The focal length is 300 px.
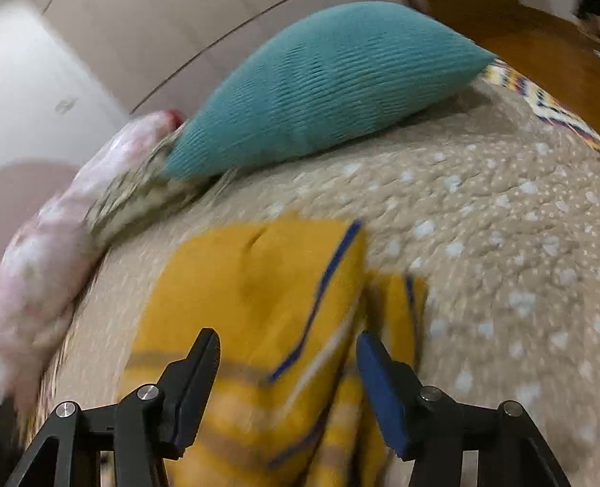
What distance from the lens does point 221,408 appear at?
0.446 ft

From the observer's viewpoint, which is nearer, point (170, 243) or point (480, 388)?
point (480, 388)

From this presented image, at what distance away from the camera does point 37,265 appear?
0.502m

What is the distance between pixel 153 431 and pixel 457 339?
6.48 inches

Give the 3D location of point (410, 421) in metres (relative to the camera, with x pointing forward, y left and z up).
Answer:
(0.064, -0.030, -0.047)

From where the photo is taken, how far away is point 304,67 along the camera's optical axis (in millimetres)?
287

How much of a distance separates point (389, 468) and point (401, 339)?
0.077m

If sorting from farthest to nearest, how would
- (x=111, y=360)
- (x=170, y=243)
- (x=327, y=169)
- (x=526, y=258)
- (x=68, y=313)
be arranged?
(x=68, y=313), (x=170, y=243), (x=111, y=360), (x=327, y=169), (x=526, y=258)

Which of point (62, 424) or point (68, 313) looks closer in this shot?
point (62, 424)

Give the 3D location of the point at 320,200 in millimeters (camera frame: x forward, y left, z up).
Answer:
(289, -20, 43)

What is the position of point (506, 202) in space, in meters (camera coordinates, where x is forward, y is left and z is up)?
(0.182, -0.155, 0.033)

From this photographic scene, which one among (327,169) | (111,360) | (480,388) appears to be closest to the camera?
(480,388)

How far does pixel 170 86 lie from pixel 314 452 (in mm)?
2330

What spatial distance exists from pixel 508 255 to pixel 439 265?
2.03 inches

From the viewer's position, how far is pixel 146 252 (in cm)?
49.7

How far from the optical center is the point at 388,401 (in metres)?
0.076

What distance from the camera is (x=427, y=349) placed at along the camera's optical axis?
0.162 metres

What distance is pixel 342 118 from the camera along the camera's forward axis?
0.295m

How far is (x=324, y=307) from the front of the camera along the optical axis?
0.155m

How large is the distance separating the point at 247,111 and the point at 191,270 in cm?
20.6

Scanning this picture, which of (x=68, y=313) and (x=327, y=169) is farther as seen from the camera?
(x=68, y=313)

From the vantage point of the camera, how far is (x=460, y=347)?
150 mm

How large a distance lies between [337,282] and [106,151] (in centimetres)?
116.9
